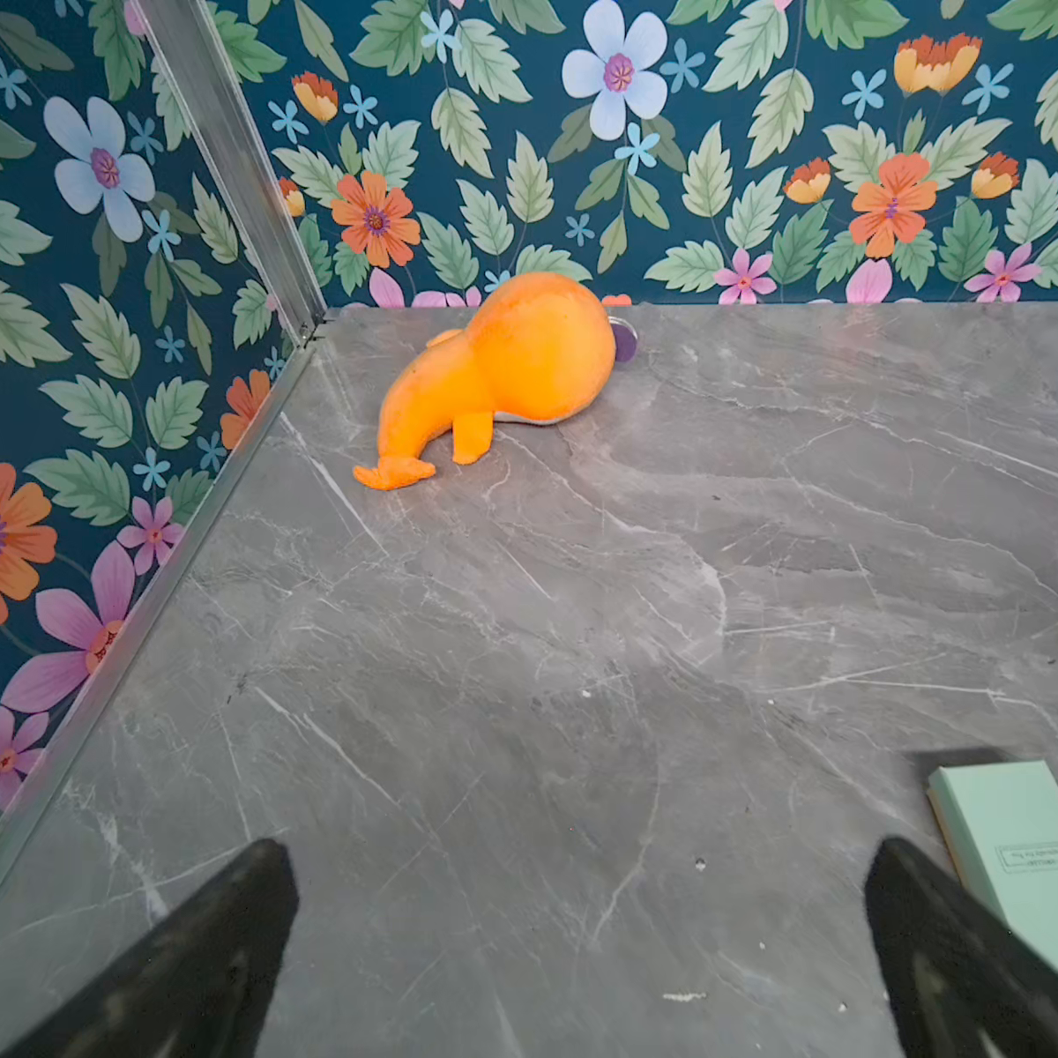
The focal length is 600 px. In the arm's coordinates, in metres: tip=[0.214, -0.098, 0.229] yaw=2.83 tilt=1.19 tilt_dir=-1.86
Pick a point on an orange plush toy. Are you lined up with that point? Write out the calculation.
Orange plush toy: at (526, 365)
Where the gripper would land, going straight down: (611, 1007)
Gap right in the image ~ -0.055 m
Gap up in the image ~ 0.352 m
Image right, in the arm's axes = (cos(yaw), sin(yaw)) = (cos(2.83), sin(2.83)) = (-0.952, 0.307)
Image up, in the arm's axes = (-sin(yaw), cos(yaw)) = (-0.307, -0.952)
Move = gap right * image right + gap up * image up = -0.055 * (-0.952, 0.307) + 0.352 * (-0.307, -0.952) = (-0.056, -0.352) m
Goal = tip + move = (0.214, -0.098) + (-0.056, -0.352) = (0.158, -0.450) m
Distance to move = sqrt((-0.056)**2 + (-0.352)**2) = 0.356 m
Lined up (within 0.02 m)? 0.356 >= 0.02, so no
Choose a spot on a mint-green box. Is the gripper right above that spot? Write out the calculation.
Mint-green box: at (1020, 850)
Where the gripper would land, going straight down: (611, 1007)
Gap right in the image ~ 0.184 m
Gap up in the image ~ 0.050 m
Image right, in the arm's axes = (cos(yaw), sin(yaw)) = (cos(2.83), sin(2.83)) = (-0.952, 0.307)
Image up, in the arm's axes = (-sin(yaw), cos(yaw)) = (-0.307, -0.952)
Move = gap right * image right + gap up * image up = 0.184 * (-0.952, 0.307) + 0.050 * (-0.307, -0.952) = (-0.191, 0.009) m
Goal = tip + move = (0.214, -0.098) + (-0.191, 0.009) = (0.023, -0.089) m
Distance to move = sqrt((-0.191)**2 + 0.009**2) = 0.191 m
Lined up (within 0.02 m)? 0.191 >= 0.02, so no
